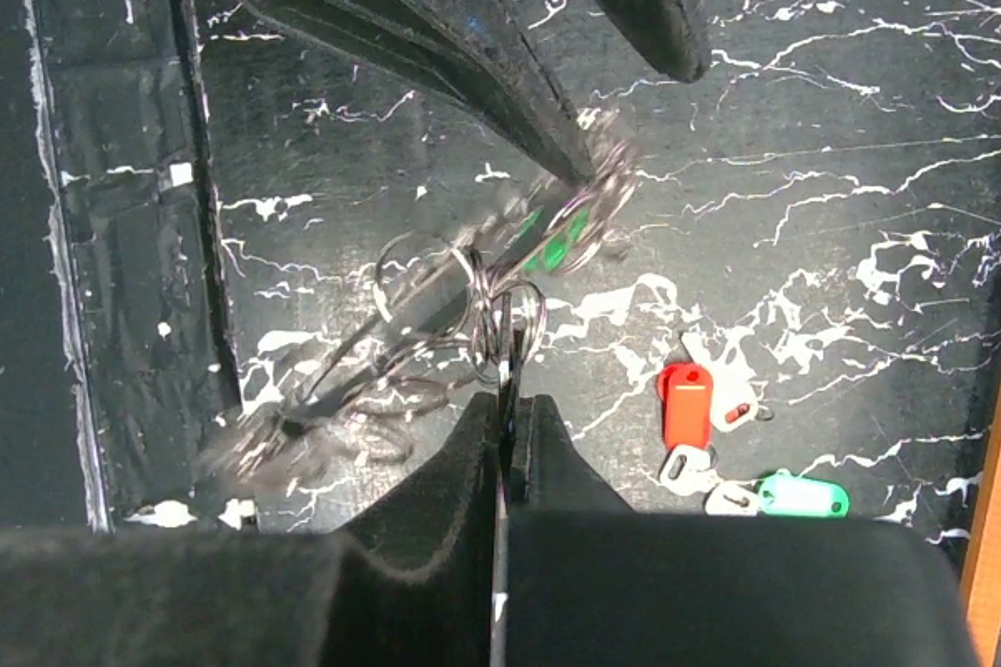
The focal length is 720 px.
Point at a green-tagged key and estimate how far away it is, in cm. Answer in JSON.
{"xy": [797, 498], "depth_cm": 35.8}
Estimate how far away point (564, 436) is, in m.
0.115
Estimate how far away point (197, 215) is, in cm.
34.3
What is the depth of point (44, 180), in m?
0.336
